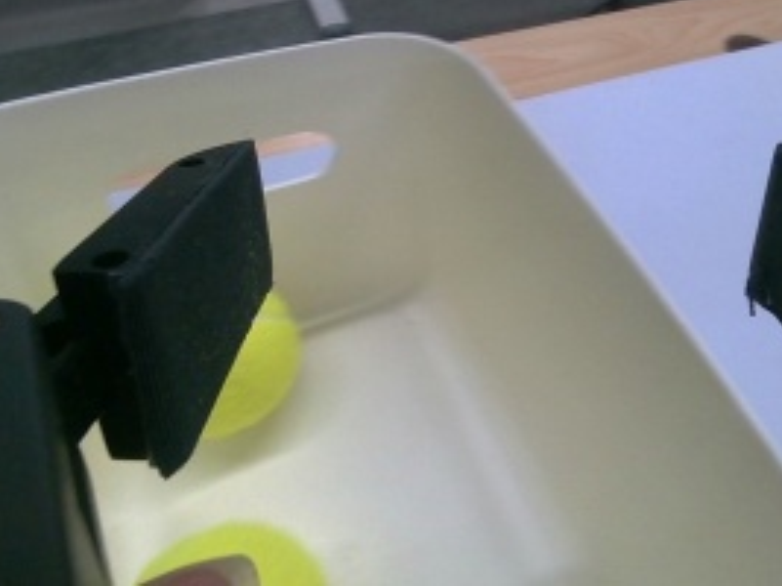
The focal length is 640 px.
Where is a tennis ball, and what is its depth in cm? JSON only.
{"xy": [253, 391], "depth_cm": 25.9}
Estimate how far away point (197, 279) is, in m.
0.079
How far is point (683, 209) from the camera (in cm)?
38.9
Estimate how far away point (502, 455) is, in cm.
27.8
